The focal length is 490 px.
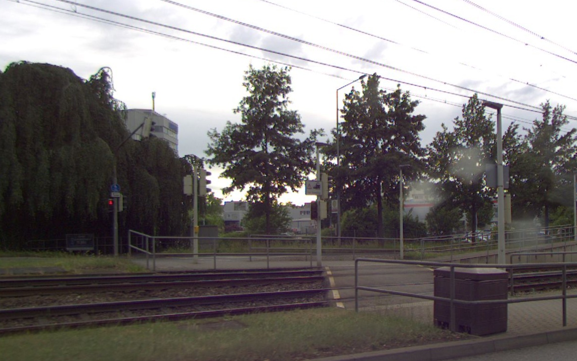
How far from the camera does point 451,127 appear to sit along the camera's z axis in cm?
4290

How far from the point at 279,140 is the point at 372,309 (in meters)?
24.2

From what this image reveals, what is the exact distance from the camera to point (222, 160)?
29.3m

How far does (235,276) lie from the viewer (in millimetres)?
12016

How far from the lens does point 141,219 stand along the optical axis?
33.0 m

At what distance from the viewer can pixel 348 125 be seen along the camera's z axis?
37.0 m

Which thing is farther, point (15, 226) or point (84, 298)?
point (15, 226)

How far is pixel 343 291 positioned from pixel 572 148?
4721 centimetres

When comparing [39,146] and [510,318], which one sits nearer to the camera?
[510,318]

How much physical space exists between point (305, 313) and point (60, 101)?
22689 mm

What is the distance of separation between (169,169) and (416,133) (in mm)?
20344

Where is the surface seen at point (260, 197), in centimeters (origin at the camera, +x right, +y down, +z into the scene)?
(-187, 111, 3348)

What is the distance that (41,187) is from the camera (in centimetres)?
2449

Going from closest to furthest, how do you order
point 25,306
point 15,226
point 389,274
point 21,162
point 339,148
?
1. point 25,306
2. point 389,274
3. point 21,162
4. point 15,226
5. point 339,148

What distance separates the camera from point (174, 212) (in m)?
29.4

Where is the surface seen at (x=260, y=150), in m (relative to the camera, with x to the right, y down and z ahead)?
(-1.52, -1.61, 28.30)

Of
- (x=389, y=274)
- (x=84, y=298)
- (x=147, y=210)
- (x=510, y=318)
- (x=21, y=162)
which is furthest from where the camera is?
(x=147, y=210)

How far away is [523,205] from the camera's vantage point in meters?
47.7

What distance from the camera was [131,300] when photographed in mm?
9098

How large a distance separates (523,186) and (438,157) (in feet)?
40.6

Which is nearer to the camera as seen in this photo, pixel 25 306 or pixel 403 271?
pixel 25 306

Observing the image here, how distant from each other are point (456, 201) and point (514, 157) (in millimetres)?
6240

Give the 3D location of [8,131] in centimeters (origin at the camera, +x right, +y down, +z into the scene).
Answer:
(-1291, -210, 2424)
